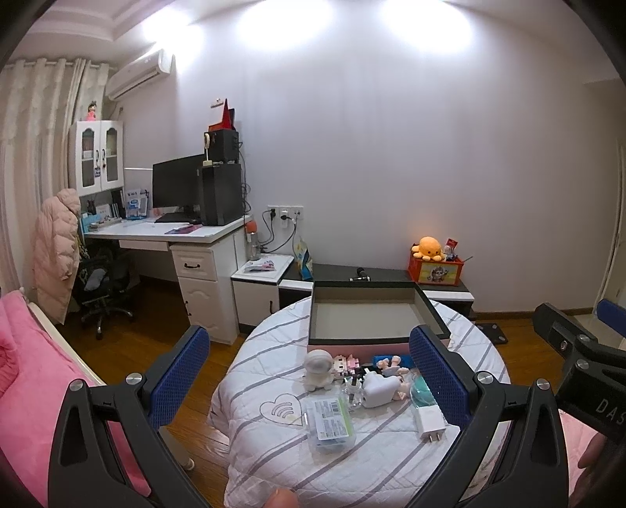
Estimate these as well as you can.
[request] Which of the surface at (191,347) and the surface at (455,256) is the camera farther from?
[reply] The surface at (455,256).
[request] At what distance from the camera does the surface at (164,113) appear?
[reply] 1.50 m.
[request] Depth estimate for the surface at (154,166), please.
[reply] 1.49 m.
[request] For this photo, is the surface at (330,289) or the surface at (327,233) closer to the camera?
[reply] The surface at (330,289).
